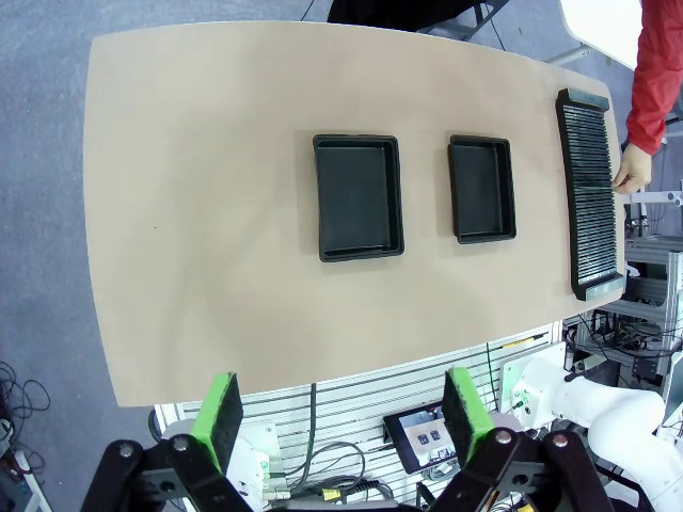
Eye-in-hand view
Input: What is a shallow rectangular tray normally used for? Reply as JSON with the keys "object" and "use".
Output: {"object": "tray", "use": "holding or carrying items"}
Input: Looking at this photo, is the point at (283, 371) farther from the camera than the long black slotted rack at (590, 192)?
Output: No.
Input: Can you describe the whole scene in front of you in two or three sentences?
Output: I'm looking down at a tan tabletop holding two empty black trays and a long black slotted rack, with a person's hand touching the rack at the right. My gripper's jaws, with green parts, show at the bottom, near a tablet-like device, cables and a white robot arm. The floor around the table is bluish grey.
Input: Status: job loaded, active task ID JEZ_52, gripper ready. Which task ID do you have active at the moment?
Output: My active task ID is JEZ_52.
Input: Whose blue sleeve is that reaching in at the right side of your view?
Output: The sleeve at the right is red, not blue, and I can't tell whose it is.
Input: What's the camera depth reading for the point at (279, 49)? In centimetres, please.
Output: The distance from the camera to the point at (279, 49) comes out to 54.1 cm.
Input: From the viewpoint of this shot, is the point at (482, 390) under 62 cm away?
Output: No.
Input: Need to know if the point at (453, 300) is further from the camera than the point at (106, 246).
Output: Yes.
